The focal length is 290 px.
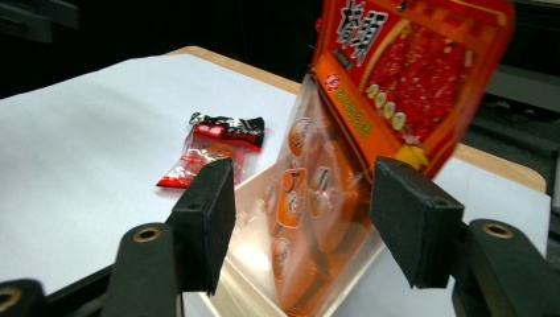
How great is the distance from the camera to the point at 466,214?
33.6 centimetres

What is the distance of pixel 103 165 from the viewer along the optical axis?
0.382 m

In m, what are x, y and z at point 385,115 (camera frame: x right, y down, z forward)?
(0.055, -0.022, 0.148)

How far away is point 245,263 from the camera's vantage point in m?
0.279

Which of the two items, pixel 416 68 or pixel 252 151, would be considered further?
pixel 252 151

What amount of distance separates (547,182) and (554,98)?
0.394 m

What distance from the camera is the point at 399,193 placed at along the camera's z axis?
83mm

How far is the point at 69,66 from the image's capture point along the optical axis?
1.095m

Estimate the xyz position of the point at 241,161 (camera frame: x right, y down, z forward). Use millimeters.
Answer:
(-51, 4, 381)

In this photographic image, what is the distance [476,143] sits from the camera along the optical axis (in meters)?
1.552

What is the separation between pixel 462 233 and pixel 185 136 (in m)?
0.414

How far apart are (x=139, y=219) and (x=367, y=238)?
0.258 meters

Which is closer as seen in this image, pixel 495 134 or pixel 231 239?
pixel 231 239

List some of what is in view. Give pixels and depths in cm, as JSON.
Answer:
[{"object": "bag", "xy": [370, 132], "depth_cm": 15.7}]

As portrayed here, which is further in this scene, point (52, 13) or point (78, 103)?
point (78, 103)

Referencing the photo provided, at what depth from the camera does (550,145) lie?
1546mm

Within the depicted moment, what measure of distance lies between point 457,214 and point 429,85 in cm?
7.5

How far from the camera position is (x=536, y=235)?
320mm
